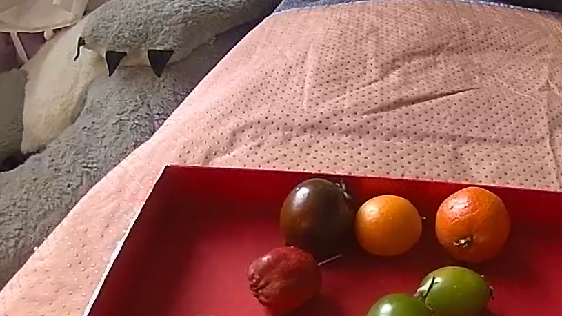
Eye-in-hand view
> Assuming they are the same real size, which would fill more of this camera's frame, the wrinkled red fruit at pixel 284,279 or the grey plush?
the wrinkled red fruit
> In standard image coordinates, where y grows downward, which of the dark tomato at pixel 315,216 or the wrinkled red fruit at pixel 284,279 has the larger y value?
the wrinkled red fruit
> If you stuck a marker halfway between the dark tomato at pixel 315,216 and the grey plush, which side of the marker would the grey plush be on, left or right?
left
> Using screen coordinates where y increases downward, is the dy needed to move a cursor from the dark tomato at pixel 315,216 to the grey plush positive or negative?
negative
> Using a camera frame where z increases straight out from the lens, is the z value of the grey plush smaller than that of the dark tomato at pixel 315,216?
no
> If the photo were cut along a vertical line running between the wrinkled red fruit at pixel 284,279 and the grey plush, which piece would hold the wrinkled red fruit at pixel 284,279, the left or right one?
right
